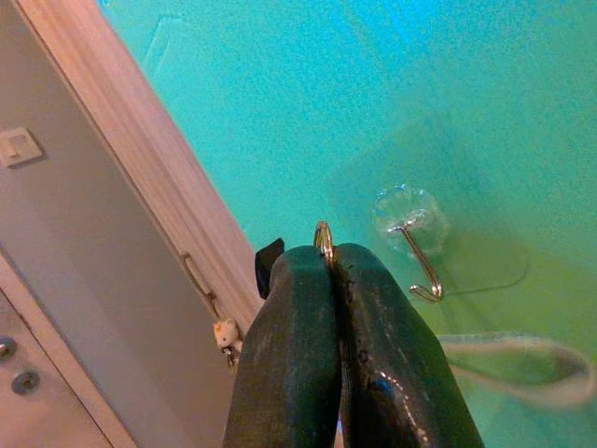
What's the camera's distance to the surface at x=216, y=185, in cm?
19.9 cm.

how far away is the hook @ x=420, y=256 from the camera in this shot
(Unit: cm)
13.5 cm.

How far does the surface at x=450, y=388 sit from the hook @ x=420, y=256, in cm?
8.0 cm.

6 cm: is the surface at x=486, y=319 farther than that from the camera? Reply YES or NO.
YES.

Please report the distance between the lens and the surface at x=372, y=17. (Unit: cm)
11.0 cm.

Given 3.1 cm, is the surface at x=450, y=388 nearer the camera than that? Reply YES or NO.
NO.

